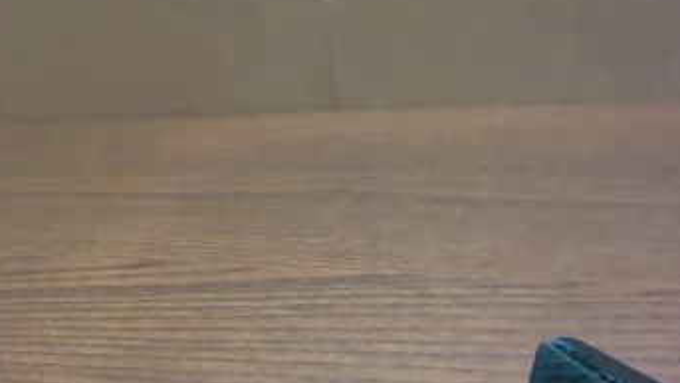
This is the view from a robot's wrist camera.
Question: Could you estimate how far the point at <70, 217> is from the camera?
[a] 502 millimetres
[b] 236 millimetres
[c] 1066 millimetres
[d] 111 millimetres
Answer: a

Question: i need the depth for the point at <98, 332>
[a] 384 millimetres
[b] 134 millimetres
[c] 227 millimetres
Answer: a

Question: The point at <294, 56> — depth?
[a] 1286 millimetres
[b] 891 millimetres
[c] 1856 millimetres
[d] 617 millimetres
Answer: d

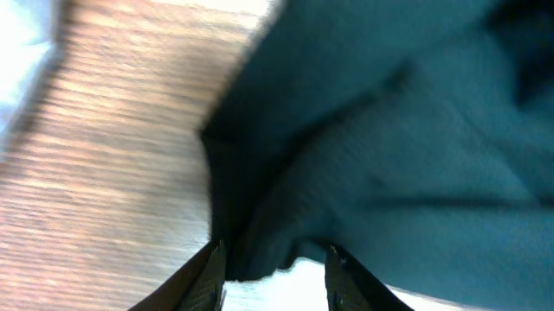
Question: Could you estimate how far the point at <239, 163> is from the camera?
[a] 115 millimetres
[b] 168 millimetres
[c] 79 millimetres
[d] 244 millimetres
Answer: a

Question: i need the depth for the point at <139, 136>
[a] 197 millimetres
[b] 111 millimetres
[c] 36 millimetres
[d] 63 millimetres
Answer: b

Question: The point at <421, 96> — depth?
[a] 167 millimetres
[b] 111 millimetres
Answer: b

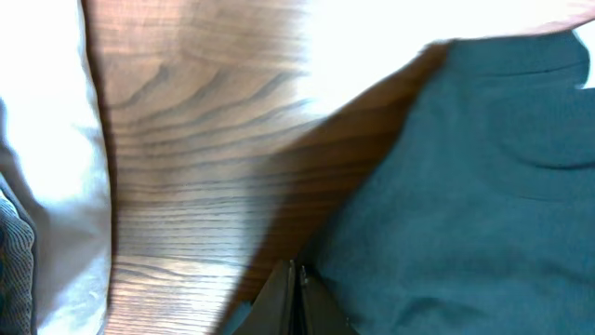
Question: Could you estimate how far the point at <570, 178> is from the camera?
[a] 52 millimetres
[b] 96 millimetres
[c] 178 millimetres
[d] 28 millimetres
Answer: c

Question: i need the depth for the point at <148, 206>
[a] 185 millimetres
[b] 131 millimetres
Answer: a

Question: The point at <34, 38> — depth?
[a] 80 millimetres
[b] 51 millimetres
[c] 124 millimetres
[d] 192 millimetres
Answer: c

